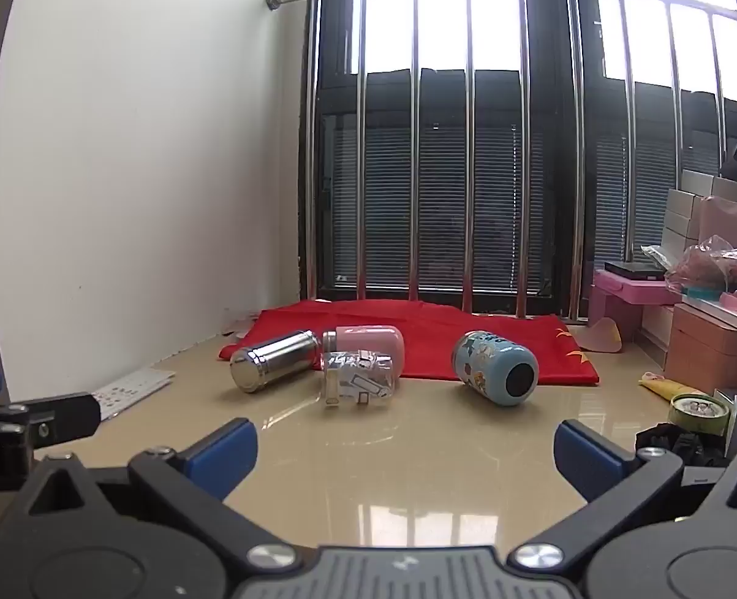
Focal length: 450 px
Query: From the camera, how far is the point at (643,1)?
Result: 844 millimeters
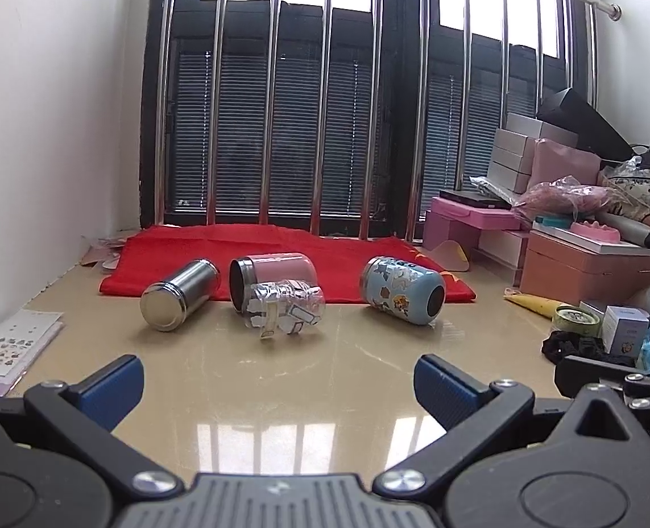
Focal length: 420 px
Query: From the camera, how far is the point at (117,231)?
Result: 1033 millimeters
